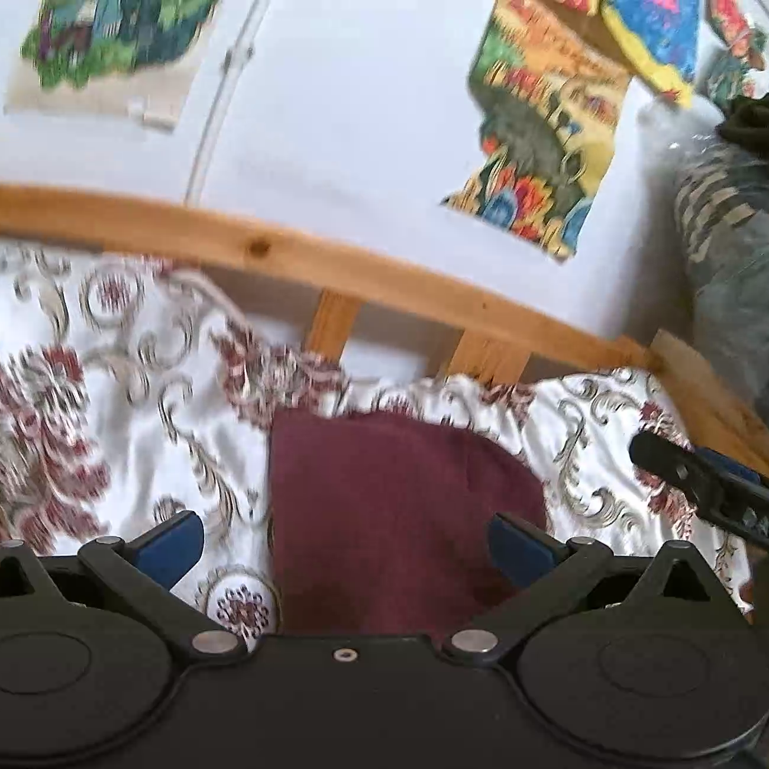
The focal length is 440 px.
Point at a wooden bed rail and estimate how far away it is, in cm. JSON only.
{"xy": [503, 332], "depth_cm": 55.5}
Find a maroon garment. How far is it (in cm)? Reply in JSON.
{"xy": [385, 506], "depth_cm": 36.0}
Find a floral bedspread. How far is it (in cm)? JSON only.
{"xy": [52, 398], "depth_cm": 28.6}
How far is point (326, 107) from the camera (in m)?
0.441
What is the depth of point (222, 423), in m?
0.409
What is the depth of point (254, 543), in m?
0.322
